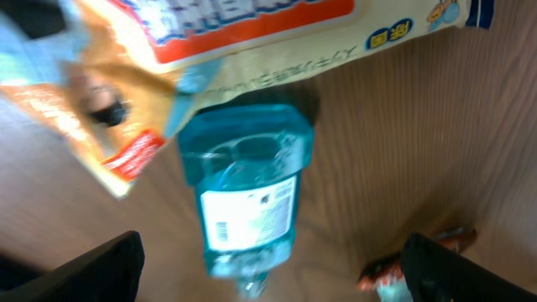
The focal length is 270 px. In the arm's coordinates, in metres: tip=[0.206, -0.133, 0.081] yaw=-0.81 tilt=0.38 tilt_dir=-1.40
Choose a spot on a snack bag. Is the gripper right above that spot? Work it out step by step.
Snack bag: pixel (251, 24)
Spot straight below the gripper: (232, 149)
Offset right in the picture ~ 0.011 m
Offset up in the picture ~ 0.060 m
Picture right, in the arm's axes = (cos(yaw), sin(yaw)) = (cos(-0.81), sin(-0.81)) = (0.689, -0.724)
Picture up, in the arm's axes = (-sin(yaw), cos(yaw)) = (0.724, 0.689)
Move = offset right * picture right + offset up * picture up = 0.011 * (0.689, -0.724) + 0.060 * (0.724, 0.689) = (0.051, 0.033) m
New position = tip + move = (0.206, -0.133) + (0.051, 0.033) = (0.257, -0.100) m
Length of the move = sqrt(0.051**2 + 0.033**2) = 0.061 m
Lined up (within 0.02 m)? 0.061 >= 0.02, so no
